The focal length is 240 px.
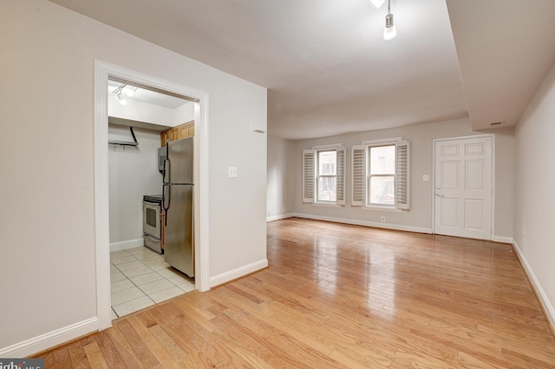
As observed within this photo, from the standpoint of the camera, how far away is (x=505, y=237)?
15.4 feet

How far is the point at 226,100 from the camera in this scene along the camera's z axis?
2.82 metres

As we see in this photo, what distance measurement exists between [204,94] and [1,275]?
2117mm

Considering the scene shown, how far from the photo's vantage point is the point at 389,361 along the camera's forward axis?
164 centimetres

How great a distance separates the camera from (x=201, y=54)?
2401mm

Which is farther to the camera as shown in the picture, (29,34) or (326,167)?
(326,167)

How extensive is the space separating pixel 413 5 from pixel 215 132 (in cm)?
203

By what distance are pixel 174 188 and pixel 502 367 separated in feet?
11.2

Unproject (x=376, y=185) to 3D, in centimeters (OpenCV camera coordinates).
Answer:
(255, 3, 634)

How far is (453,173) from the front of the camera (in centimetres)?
519

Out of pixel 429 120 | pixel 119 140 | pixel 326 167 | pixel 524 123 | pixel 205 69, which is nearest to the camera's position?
pixel 205 69

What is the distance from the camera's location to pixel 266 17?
6.04 ft

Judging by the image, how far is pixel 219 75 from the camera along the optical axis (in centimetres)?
275

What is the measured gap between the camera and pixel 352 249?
4.32 m

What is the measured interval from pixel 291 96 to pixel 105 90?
7.95 feet

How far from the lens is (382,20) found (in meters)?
1.87

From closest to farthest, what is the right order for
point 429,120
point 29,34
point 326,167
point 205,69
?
point 29,34 → point 205,69 → point 429,120 → point 326,167

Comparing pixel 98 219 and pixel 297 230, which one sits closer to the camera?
pixel 98 219

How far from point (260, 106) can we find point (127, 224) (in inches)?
126

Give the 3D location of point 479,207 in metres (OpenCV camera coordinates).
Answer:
(4.01, 0.46, 4.91)

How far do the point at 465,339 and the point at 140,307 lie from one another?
9.08ft

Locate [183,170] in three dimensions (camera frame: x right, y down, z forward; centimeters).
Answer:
(-116, -18, 301)

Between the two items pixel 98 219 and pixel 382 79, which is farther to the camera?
pixel 382 79
